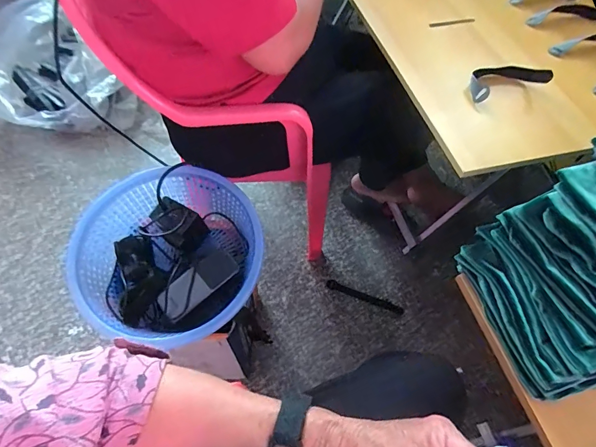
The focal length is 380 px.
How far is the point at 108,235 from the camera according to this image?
602 millimetres

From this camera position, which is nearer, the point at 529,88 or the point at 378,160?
the point at 529,88

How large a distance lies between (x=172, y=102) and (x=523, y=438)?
0.857m

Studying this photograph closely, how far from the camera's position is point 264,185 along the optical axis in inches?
45.01

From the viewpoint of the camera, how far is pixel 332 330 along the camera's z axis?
91.0 cm

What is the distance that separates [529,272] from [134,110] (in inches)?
47.97

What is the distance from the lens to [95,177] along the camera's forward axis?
3.661 ft

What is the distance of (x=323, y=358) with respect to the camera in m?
0.877

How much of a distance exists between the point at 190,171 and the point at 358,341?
1.844ft

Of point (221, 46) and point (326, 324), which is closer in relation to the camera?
point (221, 46)

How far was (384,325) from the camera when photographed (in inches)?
35.92

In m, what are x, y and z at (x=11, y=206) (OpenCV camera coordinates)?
(-0.799, -0.047, 1.052)

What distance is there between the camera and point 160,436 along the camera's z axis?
308 mm

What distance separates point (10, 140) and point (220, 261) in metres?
0.998

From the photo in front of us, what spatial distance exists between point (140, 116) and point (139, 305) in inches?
34.68

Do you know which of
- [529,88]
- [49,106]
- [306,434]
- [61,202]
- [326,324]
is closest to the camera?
[306,434]

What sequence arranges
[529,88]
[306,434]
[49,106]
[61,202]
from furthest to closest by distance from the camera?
[49,106]
[61,202]
[529,88]
[306,434]

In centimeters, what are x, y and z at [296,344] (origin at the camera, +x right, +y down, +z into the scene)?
(-0.4, 28.5, 89.3)

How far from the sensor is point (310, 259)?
3.309 feet

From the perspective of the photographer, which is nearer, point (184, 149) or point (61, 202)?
point (184, 149)

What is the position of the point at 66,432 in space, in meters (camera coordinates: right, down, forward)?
(-0.163, 0.147, 0.268)

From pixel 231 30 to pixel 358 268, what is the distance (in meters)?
0.642

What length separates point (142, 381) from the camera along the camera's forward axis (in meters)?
0.317
